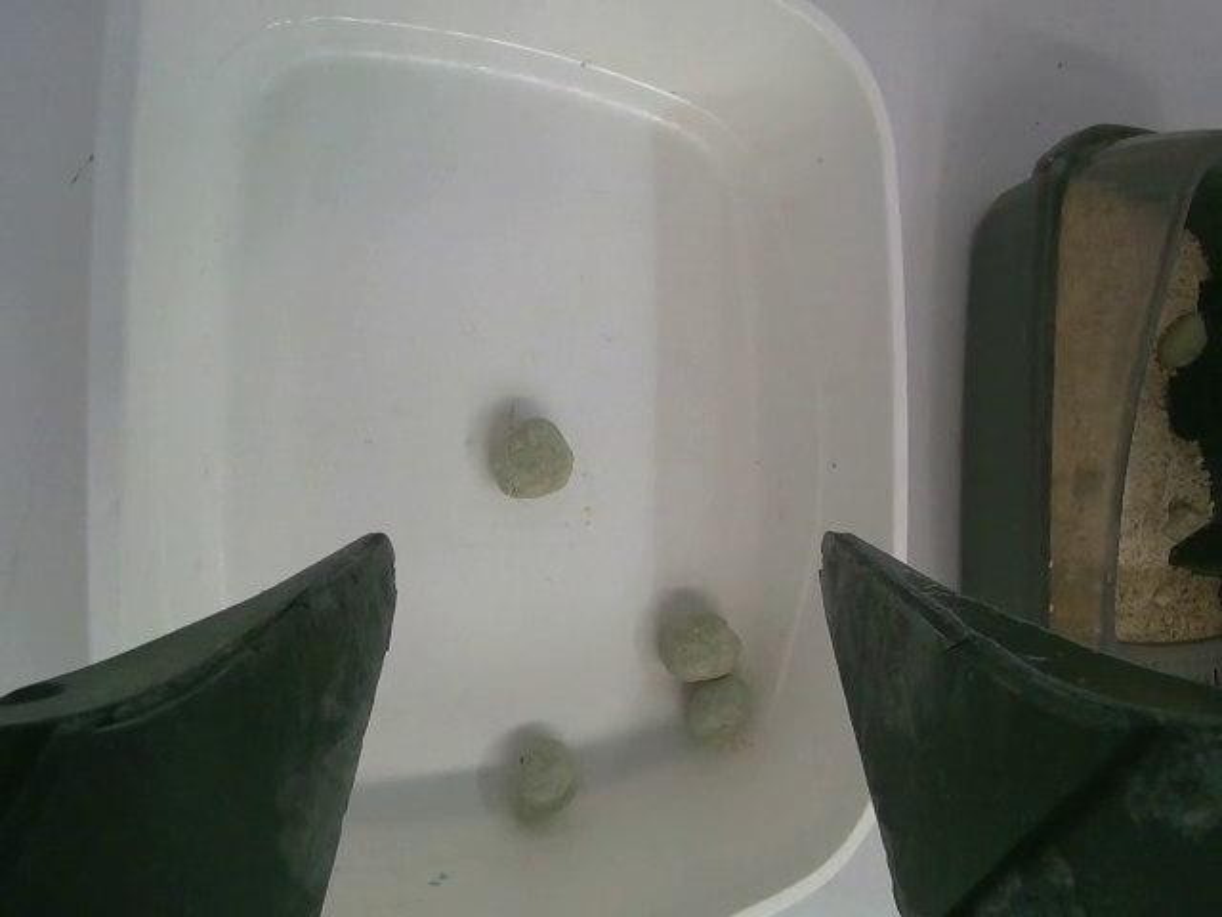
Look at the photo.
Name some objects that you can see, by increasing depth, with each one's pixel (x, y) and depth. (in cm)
- green clay ball: [535, 461], 29.9 cm
- green clay ball: [547, 780], 30.6 cm
- white plastic tray: [587, 308], 32.7 cm
- green clay ball: [703, 646], 33.1 cm
- green clay ball: [718, 711], 33.8 cm
- dark gray plastic container: [1007, 551], 39.2 cm
- green clay ball: [1184, 341], 49.3 cm

